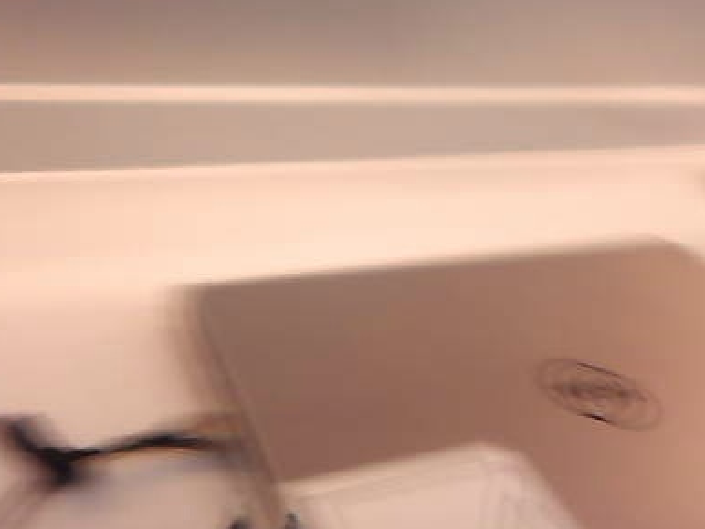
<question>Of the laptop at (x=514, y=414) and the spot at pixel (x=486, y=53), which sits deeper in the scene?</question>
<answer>the spot at pixel (x=486, y=53)</answer>
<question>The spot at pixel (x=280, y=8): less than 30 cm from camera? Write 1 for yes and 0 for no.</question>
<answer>0</answer>
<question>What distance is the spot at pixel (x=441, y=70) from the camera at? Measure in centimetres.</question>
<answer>61.2 cm</answer>
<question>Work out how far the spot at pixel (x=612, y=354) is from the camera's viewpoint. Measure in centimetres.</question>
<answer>40.2 cm</answer>
